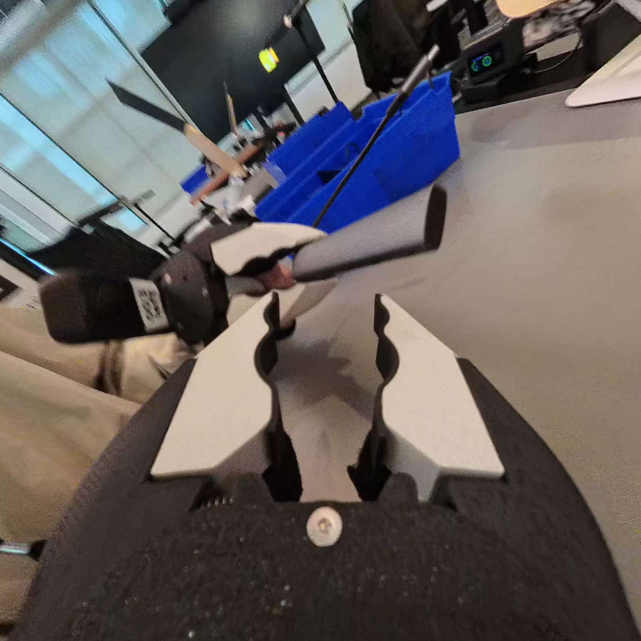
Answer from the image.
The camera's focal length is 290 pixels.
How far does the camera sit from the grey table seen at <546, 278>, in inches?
8.8 inches

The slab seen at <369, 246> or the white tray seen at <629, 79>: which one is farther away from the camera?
the white tray

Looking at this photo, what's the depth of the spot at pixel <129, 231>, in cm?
449.9 centimeters

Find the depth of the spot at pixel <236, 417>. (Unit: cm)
7.4 centimeters

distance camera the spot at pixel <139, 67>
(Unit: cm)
399.6 centimeters

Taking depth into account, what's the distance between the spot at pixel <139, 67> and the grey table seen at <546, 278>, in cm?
561.9 centimeters

